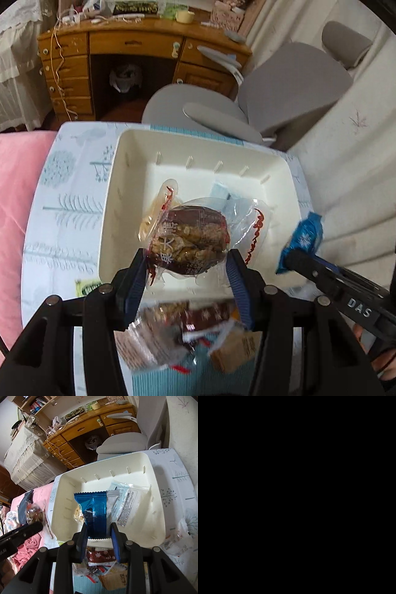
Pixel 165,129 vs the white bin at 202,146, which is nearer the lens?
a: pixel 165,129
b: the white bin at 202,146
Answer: b
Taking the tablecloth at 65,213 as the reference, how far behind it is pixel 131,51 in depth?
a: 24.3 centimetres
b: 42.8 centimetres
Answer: b
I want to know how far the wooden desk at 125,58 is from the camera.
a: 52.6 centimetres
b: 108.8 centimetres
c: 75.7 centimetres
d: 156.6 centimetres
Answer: b
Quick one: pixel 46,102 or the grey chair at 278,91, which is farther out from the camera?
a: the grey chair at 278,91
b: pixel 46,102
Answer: b
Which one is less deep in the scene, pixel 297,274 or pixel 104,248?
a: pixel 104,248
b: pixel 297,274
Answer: a
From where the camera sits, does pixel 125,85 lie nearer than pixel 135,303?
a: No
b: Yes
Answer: a
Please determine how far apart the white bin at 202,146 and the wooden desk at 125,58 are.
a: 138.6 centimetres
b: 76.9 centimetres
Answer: a
